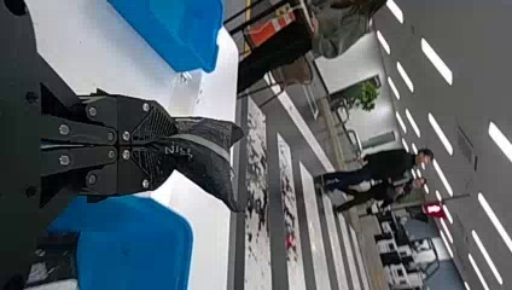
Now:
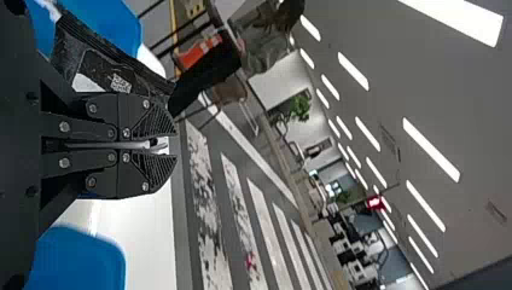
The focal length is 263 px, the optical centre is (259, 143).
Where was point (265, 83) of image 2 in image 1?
[332, 66]
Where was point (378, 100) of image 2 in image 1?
[461, 98]
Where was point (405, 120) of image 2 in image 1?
[492, 126]
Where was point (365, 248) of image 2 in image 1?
[413, 254]
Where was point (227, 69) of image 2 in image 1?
[297, 50]
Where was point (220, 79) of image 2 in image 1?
[288, 60]
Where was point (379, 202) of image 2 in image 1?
[440, 210]
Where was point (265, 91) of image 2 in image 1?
[331, 74]
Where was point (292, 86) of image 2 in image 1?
[362, 71]
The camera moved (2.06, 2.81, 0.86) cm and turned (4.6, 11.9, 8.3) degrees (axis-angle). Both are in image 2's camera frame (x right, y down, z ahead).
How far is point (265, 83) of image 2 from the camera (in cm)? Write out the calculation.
In image 1: (332, 66)
Lens distortion: small
Without the rotation = (332, 66) rotated by (-4.6, -11.9, -8.3) degrees = (265, 85)
Disparity in y = 85 - 83 = 2 px, too small to triangulate
Estimated depth: about 778.6 cm
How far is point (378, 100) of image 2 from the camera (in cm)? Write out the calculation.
In image 1: (461, 98)
Lens distortion: small
Without the rotation = (461, 98) rotated by (-4.6, -11.9, -8.3) degrees = (378, 102)
Disparity in y = 102 - 100 = 2 px, too small to triangulate
Estimated depth: about 485.7 cm
